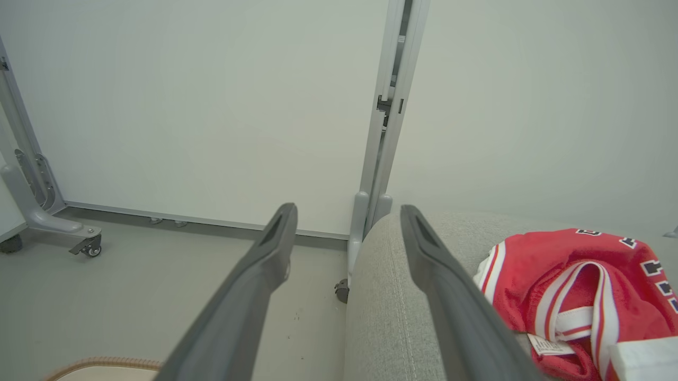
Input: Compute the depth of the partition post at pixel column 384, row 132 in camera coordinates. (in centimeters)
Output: 67.2 cm
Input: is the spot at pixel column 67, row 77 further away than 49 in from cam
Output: no
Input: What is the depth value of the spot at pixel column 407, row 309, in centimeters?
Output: 29.1 cm
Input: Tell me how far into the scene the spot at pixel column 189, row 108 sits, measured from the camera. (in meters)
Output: 0.658 m
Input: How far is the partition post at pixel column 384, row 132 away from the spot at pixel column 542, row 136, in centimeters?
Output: 39.6 cm
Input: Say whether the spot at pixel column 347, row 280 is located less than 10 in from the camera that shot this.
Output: no
